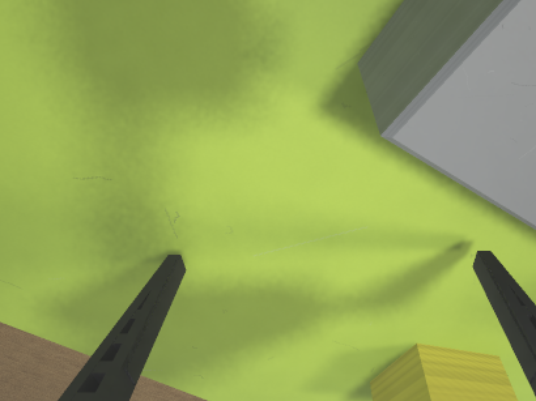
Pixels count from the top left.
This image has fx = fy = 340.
Operator: What forward distance along the tool axis separates the fingertips from the point at (524, 250)?
Robot: 0.9 cm
Operator: Euclidean distance, fingertips → the point at (256, 353)?
[A] 9.1 cm
[B] 4.5 cm
Robot: [A]
Operator: Sideways adjustment for the point at (524, 250)?
[A] right: 7.6 cm
[B] left: 7.6 cm
Robot: [A]
